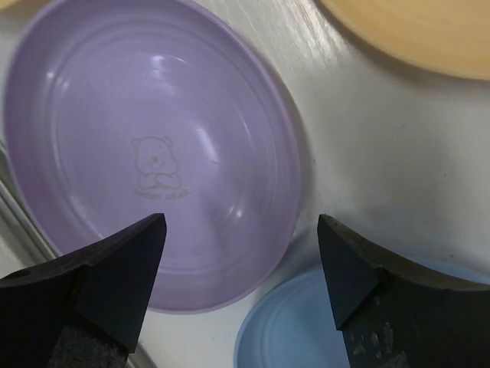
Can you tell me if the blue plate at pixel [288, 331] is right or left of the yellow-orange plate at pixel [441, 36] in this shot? left
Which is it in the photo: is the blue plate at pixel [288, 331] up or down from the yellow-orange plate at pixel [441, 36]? down
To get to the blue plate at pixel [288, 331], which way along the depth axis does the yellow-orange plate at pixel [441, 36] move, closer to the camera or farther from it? farther
